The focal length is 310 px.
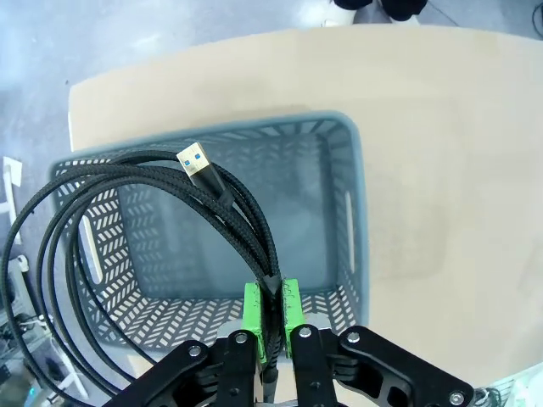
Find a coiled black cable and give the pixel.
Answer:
(151,174)

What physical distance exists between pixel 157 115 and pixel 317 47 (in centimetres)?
22.7

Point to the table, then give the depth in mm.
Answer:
(441, 128), 346 mm

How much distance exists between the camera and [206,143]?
1.243ft

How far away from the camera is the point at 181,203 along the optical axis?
396mm

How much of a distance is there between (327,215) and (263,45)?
0.233 meters

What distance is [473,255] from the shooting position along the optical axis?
1.210ft

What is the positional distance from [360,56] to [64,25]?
1.587 meters

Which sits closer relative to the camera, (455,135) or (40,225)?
(455,135)

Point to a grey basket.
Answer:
(348, 212)

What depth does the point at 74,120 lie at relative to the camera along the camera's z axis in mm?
398

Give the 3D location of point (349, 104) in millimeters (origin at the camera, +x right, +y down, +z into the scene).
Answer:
(104, -130, 355)

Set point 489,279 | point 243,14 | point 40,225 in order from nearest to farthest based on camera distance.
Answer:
point 489,279 → point 243,14 → point 40,225

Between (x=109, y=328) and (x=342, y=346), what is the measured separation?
345 mm

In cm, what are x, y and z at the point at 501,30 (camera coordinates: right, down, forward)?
(115.6, -87.8, 98.5)

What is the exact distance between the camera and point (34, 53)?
1165 millimetres

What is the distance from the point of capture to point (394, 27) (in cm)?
33.0

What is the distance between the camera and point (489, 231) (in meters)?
0.361

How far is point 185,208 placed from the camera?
0.396 meters

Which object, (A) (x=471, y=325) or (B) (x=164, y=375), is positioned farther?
(A) (x=471, y=325)
